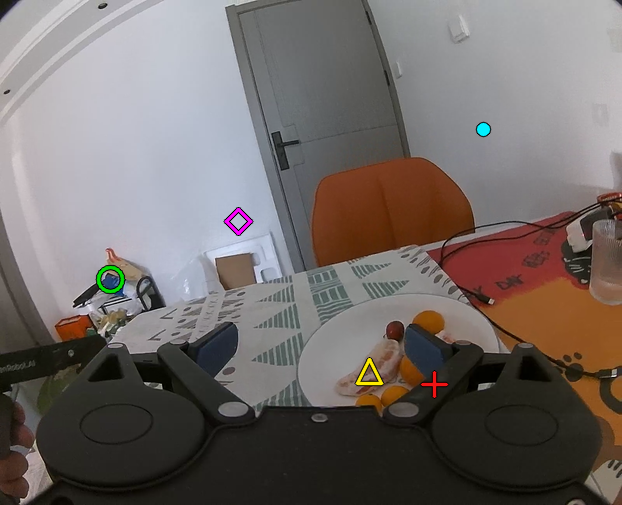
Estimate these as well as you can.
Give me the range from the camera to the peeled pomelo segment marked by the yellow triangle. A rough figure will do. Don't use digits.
Twenty-seven centimetres.
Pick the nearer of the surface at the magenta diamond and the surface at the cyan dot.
The surface at the cyan dot.
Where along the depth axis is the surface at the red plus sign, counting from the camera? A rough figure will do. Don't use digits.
Seven centimetres.
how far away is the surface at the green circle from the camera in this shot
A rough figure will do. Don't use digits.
One hundred sixty centimetres.
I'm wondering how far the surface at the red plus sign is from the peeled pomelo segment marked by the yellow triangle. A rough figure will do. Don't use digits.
Twenty-three centimetres.
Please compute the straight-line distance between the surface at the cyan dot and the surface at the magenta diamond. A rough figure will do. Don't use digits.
One hundred forty-four centimetres.
